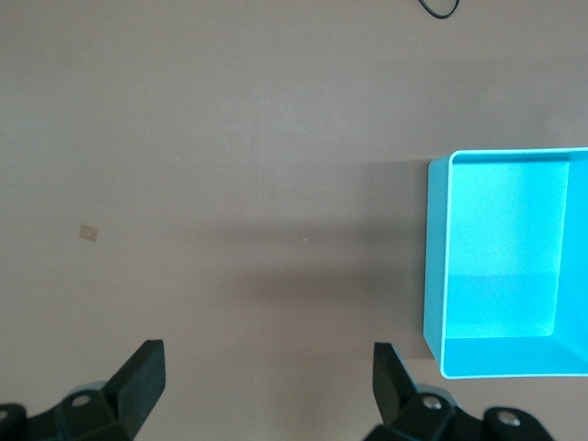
**Question:** please estimate depth for the surface at (378, 121)
**Answer:** 547 mm from the camera.

**Question:** Distance of the surface at (313, 343) from the lens?
**Answer:** Its depth is about 602 mm.

**Question:** Tell me how far into the scene the surface at (280, 16) sits, measured from the camera.
**Answer:** That's 526 mm.

**Question:** Not the pixel distance, the real one: how far is the surface at (26, 152) from the surface at (280, 16)?
**Answer:** Around 450 mm, point to point.

**Question:** The surface at (169, 347) from the surface at (313, 343), distance?
**Answer:** Somewhere around 247 mm.

**Question:** Tell me the distance from the viewpoint to the surface at (304, 179).
**Answer:** Roughly 561 mm from the viewpoint.

**Question:** In this picture, how far from the camera is the surface at (26, 152)?
**Answer:** 557 mm, roughly.

**Question:** How far off is the surface at (355, 285) from whoever took this picture?
**Answer:** The depth is 587 mm.

